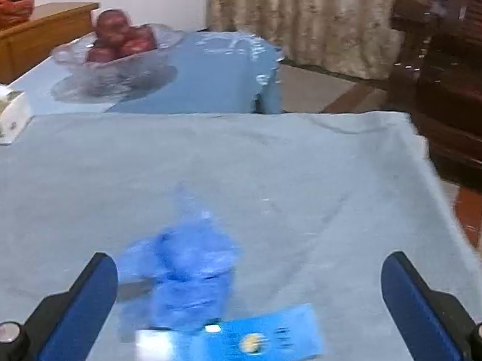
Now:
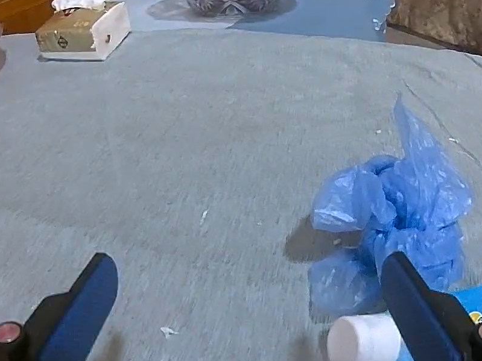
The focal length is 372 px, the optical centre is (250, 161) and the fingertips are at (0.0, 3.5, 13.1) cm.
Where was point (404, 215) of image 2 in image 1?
[173, 271]
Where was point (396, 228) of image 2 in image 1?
[169, 279]
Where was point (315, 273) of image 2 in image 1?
[126, 309]
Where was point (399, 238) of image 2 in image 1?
[165, 287]
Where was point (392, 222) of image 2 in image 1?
[165, 276]
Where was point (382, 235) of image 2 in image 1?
[161, 284]
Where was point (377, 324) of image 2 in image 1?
[153, 335]
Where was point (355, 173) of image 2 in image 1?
[141, 243]
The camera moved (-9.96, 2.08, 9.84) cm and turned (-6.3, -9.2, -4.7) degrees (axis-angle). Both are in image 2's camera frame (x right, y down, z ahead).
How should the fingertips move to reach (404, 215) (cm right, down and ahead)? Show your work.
In image 1: (173, 271)
Lens distortion: too large to triangulate
Depth: about 18.1 cm
Right of the camera: about 8.0 cm
Down from the camera: about 2.8 cm
Offset = (right, down, depth) - fingertips = (8.0, 2.8, 18.1) - (0.0, 3.5, 13.1) = (8.0, -0.7, 5.0) cm
Between the fingers? no
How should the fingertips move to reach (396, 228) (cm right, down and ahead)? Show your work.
In image 1: (169, 279)
Lens distortion: too large to triangulate
Depth: about 18.1 cm
Right of the camera: about 7.6 cm
Down from the camera: about 3.5 cm
Offset = (right, down, depth) - fingertips = (7.6, 3.5, 18.1) - (0.0, 3.5, 13.1) = (7.6, 0.0, 5.0) cm
Between the fingers? no
